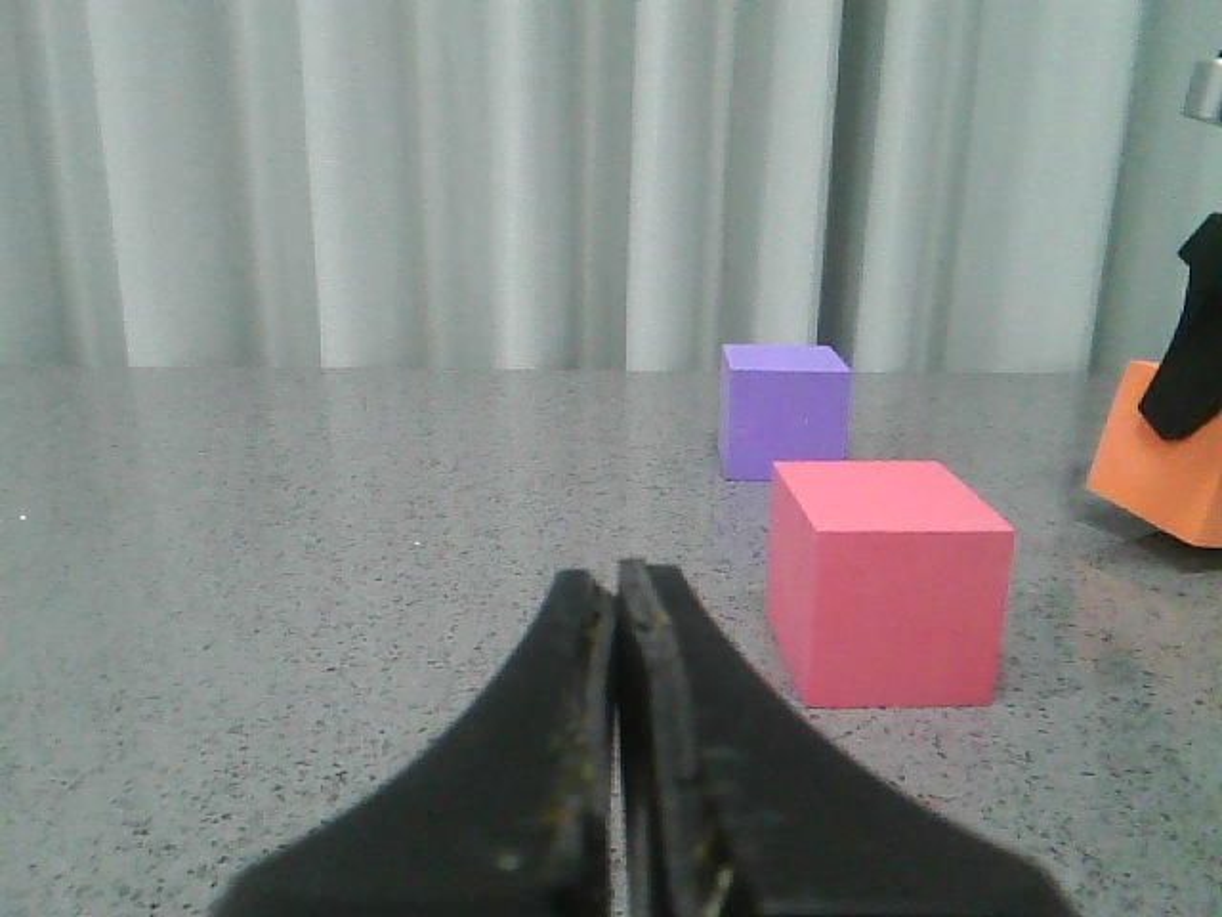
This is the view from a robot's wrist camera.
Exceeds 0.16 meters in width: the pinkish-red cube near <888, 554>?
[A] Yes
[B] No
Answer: B
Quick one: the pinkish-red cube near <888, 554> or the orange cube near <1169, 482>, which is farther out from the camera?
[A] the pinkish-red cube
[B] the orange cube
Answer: B
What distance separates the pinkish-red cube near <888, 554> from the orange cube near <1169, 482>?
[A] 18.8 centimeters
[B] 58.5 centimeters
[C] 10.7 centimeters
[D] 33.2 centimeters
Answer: A
